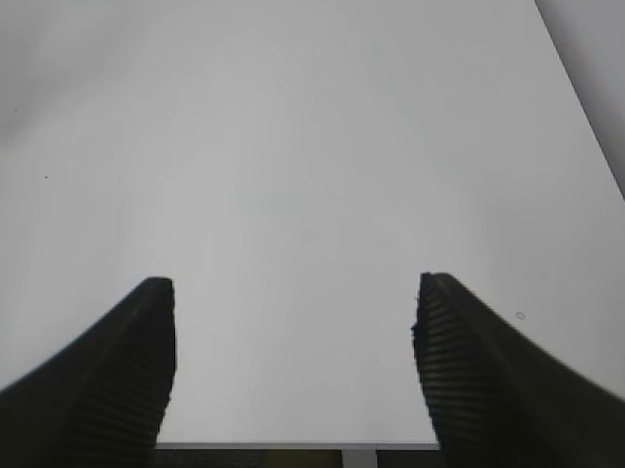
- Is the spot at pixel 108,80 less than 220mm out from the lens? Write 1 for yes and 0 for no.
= 0
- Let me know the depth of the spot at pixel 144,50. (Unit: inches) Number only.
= 19.8
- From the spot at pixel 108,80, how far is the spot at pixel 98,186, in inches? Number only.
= 4.7
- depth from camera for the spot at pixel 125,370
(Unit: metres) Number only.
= 0.090
